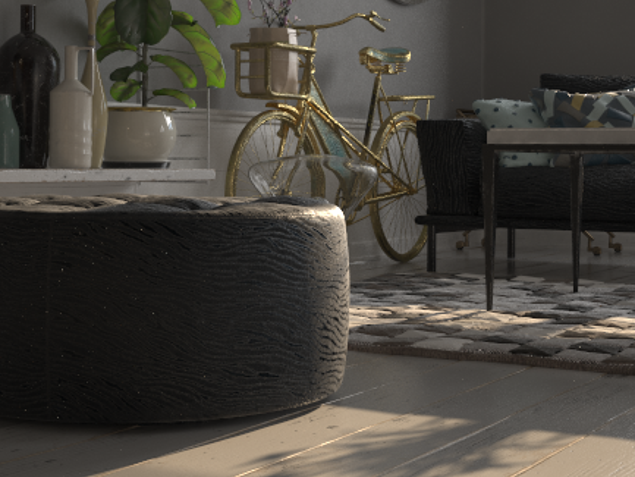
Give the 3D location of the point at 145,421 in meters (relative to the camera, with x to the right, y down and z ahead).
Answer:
(-0.26, 0.28, 1.99)

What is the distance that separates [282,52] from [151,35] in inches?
32.4

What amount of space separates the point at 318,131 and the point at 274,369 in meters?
2.78

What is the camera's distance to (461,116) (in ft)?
20.3

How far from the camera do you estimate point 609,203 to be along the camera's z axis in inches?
178

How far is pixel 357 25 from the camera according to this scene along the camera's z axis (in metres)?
5.42

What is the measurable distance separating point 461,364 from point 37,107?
1483 mm

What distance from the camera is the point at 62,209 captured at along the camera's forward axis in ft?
6.78

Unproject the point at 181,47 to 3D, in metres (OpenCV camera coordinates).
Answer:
(-0.46, -0.64, 4.36)

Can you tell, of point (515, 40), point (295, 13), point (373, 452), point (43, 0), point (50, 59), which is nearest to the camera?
point (373, 452)

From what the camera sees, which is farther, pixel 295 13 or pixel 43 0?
pixel 295 13

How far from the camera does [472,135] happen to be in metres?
4.90

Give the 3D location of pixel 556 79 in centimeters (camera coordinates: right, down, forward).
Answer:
(98, -65, 527)

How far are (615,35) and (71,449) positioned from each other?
4.86m

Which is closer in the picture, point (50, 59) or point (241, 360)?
point (241, 360)

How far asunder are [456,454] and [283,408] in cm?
34

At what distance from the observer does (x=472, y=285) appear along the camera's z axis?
13.8 ft

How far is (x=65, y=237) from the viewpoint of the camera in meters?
1.97

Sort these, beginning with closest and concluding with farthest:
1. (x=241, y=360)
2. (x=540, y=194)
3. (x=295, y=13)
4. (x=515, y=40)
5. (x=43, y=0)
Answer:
(x=241, y=360)
(x=43, y=0)
(x=540, y=194)
(x=295, y=13)
(x=515, y=40)

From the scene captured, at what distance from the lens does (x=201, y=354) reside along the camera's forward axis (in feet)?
6.54

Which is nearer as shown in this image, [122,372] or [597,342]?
[122,372]

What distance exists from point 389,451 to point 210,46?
2.22 m

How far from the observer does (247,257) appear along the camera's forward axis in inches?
79.7
